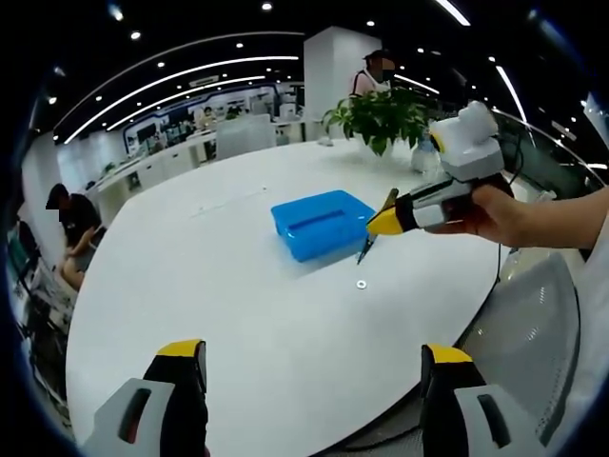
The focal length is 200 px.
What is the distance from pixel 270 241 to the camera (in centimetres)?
38.9

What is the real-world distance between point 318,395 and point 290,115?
3.410 meters

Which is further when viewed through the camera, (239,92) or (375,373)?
(239,92)

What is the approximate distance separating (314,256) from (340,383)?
8.25 inches

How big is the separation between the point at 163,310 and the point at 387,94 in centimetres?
89.2

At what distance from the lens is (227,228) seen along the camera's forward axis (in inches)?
16.86

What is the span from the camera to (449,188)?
0.172 metres

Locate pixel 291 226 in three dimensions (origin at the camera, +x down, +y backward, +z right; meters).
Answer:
(-0.041, -0.410, -0.049)

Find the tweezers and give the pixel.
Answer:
(366, 248)

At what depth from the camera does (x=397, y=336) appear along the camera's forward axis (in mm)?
231

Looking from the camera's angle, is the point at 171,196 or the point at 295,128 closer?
the point at 171,196

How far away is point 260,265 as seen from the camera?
0.339 meters

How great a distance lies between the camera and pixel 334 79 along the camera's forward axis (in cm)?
216.7

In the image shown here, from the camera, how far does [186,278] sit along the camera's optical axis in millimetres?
314

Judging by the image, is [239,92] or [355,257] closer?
[355,257]

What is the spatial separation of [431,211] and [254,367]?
0.267 m

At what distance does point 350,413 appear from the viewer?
160 mm

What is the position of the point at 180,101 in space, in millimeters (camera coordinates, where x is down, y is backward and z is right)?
(-3664, -3211, -3429)
